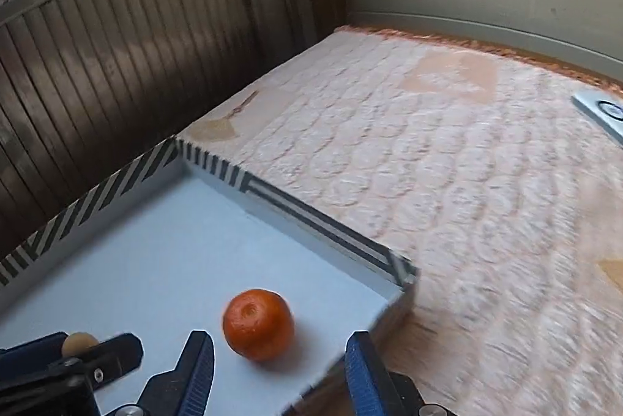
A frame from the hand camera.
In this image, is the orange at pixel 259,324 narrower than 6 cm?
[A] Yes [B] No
[A]
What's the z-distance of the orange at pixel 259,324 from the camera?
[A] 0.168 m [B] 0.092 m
[A]
